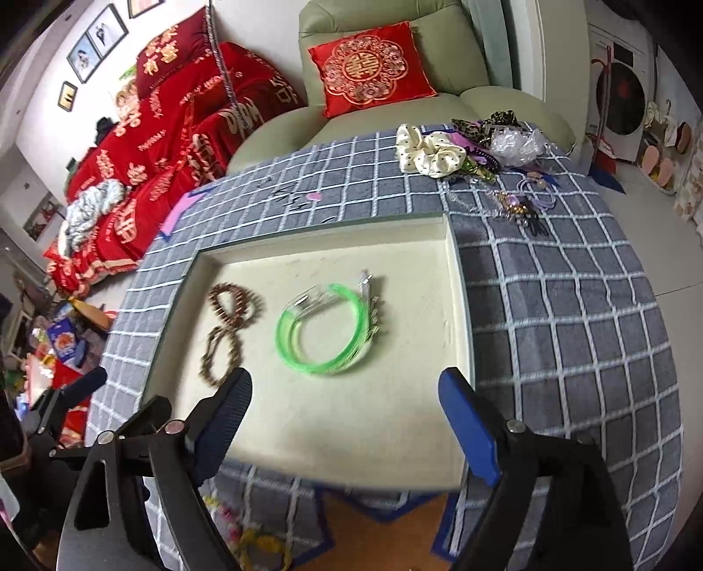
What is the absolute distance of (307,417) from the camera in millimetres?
189

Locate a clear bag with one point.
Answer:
[514,143]

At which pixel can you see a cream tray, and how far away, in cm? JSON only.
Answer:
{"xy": [352, 439], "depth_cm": 17.2}

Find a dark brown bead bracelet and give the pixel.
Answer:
[235,303]

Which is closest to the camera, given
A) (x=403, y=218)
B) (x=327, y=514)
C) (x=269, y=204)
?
(x=327, y=514)

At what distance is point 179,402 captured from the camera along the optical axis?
0.228 metres

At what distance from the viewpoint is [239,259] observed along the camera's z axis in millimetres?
303

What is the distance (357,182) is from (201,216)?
29.2 centimetres

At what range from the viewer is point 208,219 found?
40.6 centimetres

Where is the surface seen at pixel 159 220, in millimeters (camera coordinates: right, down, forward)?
(-897, -386, 1046)

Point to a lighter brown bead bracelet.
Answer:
(220, 352)

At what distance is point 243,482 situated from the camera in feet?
0.562

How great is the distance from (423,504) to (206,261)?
1.103 ft

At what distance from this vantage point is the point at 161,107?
3.425 ft

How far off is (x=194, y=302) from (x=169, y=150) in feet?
5.241

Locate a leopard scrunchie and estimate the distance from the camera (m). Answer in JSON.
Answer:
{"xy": [486, 125], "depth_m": 0.268}

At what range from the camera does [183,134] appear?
849 millimetres

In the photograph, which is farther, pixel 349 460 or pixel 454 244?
pixel 454 244

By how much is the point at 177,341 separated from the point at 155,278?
19.0cm

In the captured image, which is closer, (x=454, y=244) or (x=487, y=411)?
(x=487, y=411)

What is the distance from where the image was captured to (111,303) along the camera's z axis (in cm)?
146.4

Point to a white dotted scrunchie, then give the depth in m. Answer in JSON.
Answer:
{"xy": [429, 152], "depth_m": 0.278}

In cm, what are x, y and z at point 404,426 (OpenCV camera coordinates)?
(4.1, 8.6, 16.7)
